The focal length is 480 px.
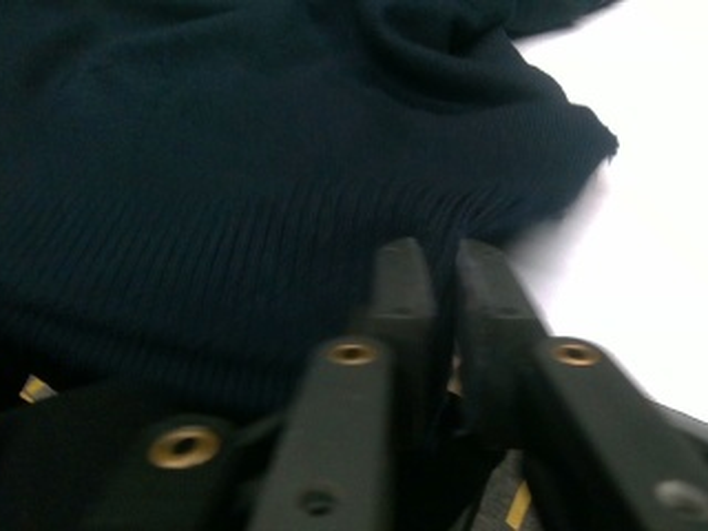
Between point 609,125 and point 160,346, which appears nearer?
point 160,346

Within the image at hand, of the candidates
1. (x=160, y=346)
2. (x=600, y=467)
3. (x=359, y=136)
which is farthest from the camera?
(x=359, y=136)

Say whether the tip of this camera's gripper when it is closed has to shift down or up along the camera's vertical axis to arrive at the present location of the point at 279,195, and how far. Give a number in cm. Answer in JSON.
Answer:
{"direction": "up", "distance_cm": 3.0}

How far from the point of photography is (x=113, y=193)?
0.573ft

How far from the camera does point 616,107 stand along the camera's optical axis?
0.253 m

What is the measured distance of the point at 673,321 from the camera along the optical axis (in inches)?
6.41

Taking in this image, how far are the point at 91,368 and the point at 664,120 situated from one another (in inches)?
11.03

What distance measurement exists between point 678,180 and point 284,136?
179mm

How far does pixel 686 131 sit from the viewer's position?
23.4cm

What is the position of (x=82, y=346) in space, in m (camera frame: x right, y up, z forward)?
(-0.077, -0.023, 0.144)

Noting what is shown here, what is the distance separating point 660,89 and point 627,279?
0.155m

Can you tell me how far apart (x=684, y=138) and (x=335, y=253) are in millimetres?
201

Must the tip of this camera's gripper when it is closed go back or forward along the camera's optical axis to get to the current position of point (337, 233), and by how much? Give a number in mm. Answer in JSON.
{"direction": "forward", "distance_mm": 43}

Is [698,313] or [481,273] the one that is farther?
[698,313]

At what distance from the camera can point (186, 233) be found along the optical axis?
160mm

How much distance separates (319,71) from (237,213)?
0.322 feet

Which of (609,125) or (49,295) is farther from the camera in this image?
(609,125)

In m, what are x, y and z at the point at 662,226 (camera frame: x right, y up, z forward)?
(0.131, 0.016, 0.192)

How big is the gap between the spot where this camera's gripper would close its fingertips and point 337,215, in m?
0.057

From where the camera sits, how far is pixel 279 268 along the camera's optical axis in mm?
150

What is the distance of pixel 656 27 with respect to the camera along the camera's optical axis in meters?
0.314

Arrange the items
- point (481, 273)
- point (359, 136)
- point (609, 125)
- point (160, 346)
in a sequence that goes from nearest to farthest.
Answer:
point (481, 273), point (160, 346), point (359, 136), point (609, 125)

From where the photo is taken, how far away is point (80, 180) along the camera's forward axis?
0.589 ft

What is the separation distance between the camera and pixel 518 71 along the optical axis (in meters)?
0.220

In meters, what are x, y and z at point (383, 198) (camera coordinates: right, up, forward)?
(0.010, 0.022, 0.159)

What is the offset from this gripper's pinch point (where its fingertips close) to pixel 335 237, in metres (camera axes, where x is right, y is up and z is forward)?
(-0.025, 0.015, 0.043)

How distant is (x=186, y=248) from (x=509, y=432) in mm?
115
